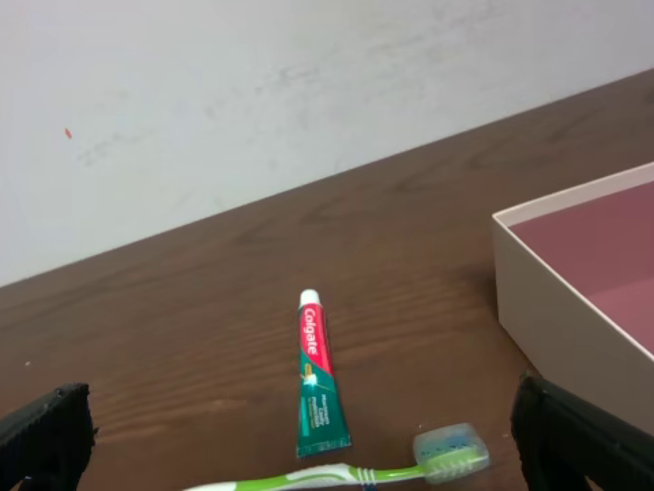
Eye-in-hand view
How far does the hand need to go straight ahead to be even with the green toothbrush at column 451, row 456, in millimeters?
roughly 92 mm
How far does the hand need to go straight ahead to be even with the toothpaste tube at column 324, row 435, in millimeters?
roughly 124 mm
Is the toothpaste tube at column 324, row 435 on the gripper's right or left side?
right
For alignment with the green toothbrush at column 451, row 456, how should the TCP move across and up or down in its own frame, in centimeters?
8.5 cm right; 13.2 cm down
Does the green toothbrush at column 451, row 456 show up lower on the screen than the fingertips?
yes
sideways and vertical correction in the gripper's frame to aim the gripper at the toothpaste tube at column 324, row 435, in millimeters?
20 mm right; 154 mm down
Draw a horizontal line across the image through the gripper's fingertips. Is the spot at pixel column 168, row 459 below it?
yes
